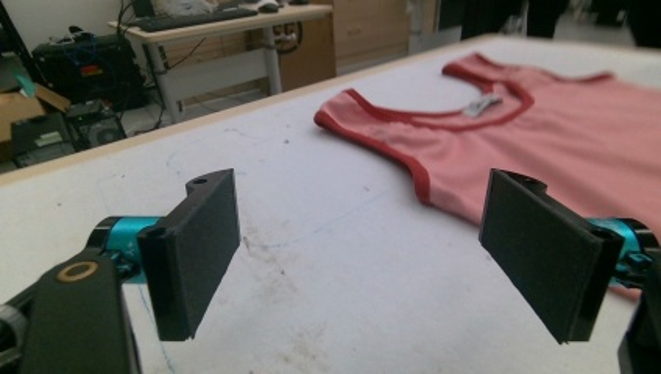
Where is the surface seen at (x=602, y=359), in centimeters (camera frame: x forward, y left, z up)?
(12.8, -10.3, -6.5)

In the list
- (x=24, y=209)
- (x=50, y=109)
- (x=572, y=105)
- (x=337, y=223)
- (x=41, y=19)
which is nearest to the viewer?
(x=337, y=223)

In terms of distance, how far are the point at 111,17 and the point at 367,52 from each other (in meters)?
1.65

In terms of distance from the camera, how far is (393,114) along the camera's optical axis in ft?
1.03

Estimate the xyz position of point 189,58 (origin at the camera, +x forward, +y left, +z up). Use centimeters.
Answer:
(198.1, 83.1, 75.9)

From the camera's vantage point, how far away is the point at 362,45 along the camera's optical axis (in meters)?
2.30

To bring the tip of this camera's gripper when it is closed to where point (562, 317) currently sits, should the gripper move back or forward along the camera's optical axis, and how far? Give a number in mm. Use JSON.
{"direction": "back", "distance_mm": 41}

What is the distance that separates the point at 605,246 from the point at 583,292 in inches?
0.40

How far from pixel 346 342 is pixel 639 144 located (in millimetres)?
277

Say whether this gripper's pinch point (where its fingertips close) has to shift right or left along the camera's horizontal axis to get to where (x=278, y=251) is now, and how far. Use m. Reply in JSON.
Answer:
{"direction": "left", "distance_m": 0.039}

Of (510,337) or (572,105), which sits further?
(572,105)

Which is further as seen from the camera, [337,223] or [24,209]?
[24,209]

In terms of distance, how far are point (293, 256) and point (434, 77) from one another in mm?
348

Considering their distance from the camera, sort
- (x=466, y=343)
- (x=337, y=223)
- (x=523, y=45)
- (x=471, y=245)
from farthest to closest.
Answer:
1. (x=523, y=45)
2. (x=337, y=223)
3. (x=471, y=245)
4. (x=466, y=343)

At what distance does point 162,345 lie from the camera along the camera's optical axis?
0.468ft

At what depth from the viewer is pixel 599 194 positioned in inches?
8.38

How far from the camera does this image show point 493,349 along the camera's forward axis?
0.13 m

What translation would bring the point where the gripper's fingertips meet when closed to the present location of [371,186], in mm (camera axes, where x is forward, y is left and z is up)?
(122, -18, 3)

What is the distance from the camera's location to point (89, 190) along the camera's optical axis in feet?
0.82

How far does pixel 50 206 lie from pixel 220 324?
6.96 inches

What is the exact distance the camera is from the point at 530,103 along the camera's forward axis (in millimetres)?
332

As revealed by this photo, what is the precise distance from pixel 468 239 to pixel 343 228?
7.0 centimetres

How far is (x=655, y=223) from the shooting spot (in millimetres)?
188

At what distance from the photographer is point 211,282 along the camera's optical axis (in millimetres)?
82

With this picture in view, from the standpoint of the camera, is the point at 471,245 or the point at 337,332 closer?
the point at 337,332

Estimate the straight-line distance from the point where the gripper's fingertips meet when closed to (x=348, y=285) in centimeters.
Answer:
6.9

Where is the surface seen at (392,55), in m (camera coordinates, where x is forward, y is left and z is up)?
(2.468, -0.448, 0.965)
